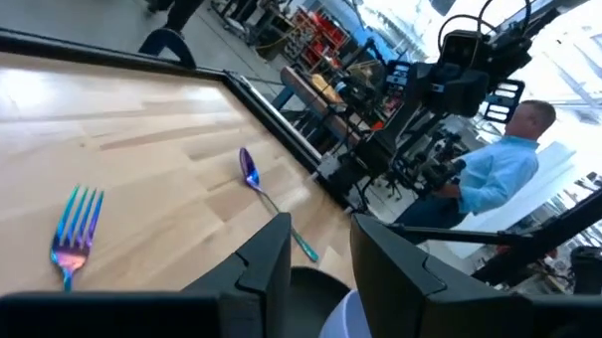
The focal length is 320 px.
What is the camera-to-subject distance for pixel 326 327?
28.0 centimetres

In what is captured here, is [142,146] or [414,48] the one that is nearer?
[142,146]

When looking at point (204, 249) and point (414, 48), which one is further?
point (414, 48)

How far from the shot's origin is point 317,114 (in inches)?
73.30

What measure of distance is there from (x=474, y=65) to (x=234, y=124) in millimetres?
425

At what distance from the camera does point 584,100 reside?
3.568 m

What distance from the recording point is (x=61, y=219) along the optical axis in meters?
0.242

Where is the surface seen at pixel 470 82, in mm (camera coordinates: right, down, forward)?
(241, -124, 462)

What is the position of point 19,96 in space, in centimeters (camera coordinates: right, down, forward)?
(-26.9, -6.9, 30.2)

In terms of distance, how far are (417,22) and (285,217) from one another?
4783 mm

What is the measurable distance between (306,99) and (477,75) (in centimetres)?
142.1

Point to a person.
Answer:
(494,171)

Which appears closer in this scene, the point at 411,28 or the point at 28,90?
the point at 28,90

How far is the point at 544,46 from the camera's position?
3.537 m

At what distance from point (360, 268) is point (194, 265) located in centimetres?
25.3

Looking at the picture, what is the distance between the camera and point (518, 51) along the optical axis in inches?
18.11

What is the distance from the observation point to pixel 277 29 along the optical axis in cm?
487.2

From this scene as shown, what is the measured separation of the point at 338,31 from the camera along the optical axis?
4510mm
